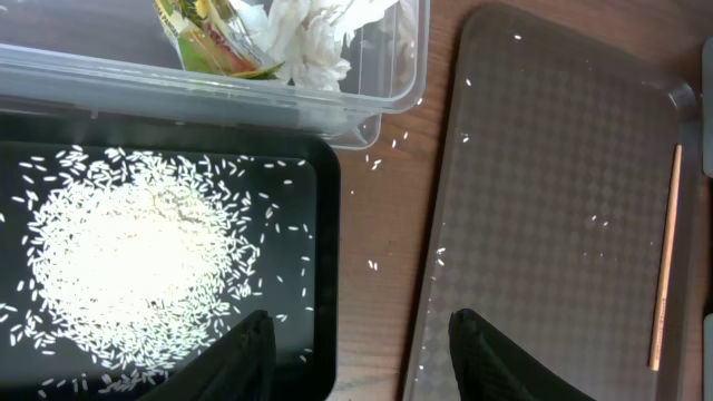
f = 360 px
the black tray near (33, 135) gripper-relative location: 8.3 in to the left, 0.3 in up, 6.2 in forward.
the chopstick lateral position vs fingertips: 12.7 in to the right.
